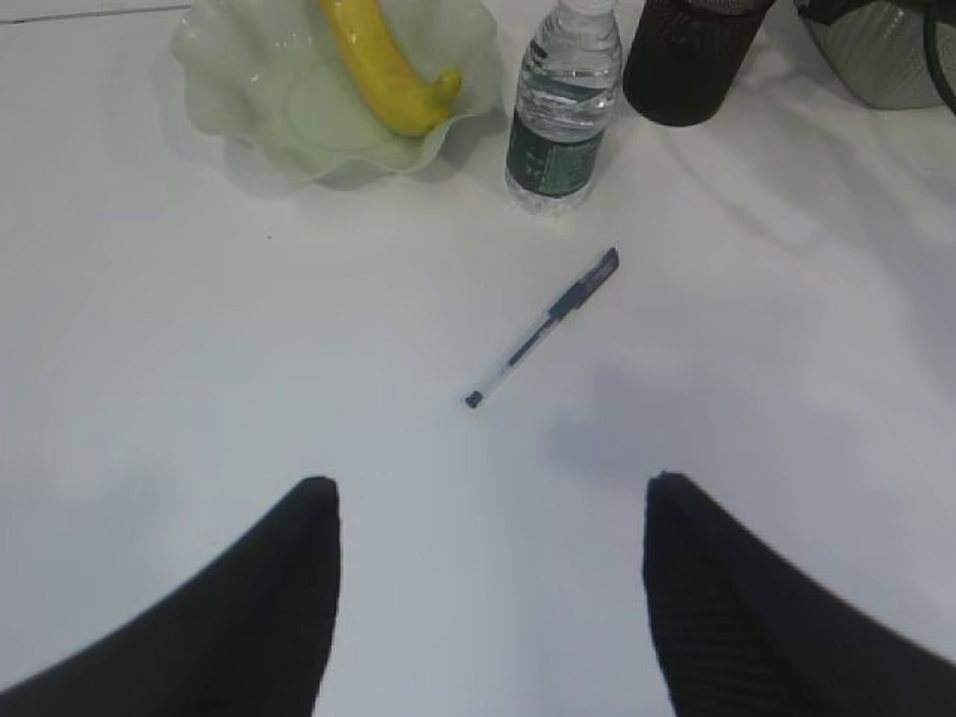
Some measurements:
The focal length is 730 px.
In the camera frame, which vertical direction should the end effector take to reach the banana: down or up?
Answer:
up
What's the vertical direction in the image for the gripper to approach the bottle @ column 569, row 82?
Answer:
up
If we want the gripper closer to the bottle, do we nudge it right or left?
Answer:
right
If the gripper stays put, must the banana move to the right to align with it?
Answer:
yes
